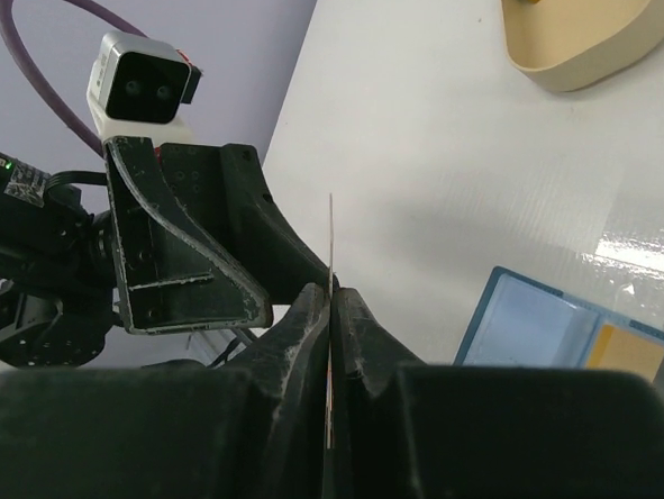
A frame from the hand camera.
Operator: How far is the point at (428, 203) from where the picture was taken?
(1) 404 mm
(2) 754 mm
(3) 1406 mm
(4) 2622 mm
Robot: (1)
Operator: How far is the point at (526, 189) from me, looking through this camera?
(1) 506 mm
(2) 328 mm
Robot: (2)
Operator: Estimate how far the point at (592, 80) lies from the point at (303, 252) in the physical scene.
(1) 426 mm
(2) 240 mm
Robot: (2)
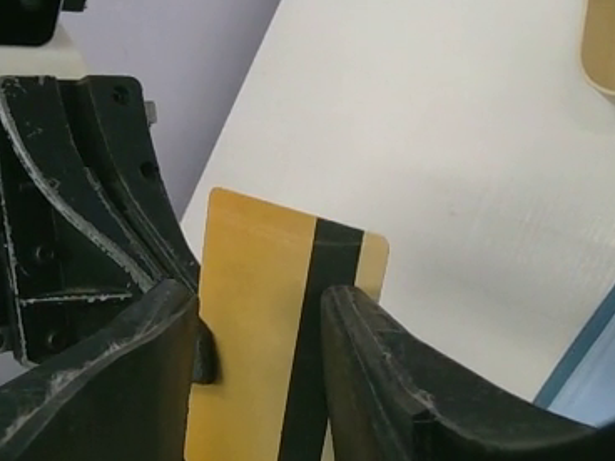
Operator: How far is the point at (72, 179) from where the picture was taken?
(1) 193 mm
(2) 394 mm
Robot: (1)
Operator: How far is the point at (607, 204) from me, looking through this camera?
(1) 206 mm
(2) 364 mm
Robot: (2)
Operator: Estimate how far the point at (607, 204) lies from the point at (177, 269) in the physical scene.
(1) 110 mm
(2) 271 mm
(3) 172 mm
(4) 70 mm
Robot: (2)
